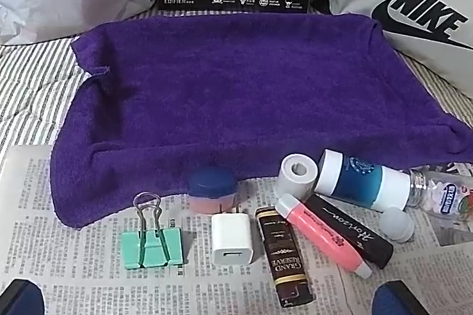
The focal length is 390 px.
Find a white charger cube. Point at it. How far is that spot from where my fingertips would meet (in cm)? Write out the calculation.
Where the fingertips would meet: at (208, 273), depth ≈ 13.1 cm
White charger cube: at (233, 240), depth ≈ 26.0 cm
Ahead = object depth - fingertip depth = 26.0 - 13.1 = 12.9 cm
Right of the fingertips ≈ 1.7 cm
Down from the fingertips ≈ 1.2 cm
Total distance = sqrt(ahead^2 + right^2 + down^2) = sqrt(12.9^2 + 1.7^2 + 1.2^2) = 13.1 cm
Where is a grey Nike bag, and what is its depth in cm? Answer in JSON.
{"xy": [457, 14], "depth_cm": 37.2}
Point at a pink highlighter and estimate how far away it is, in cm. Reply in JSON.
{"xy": [323, 232], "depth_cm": 27.4}
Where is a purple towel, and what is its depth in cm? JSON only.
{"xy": [247, 84], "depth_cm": 39.7}
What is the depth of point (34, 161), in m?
0.323
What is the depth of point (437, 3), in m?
0.384
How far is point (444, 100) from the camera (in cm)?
41.2
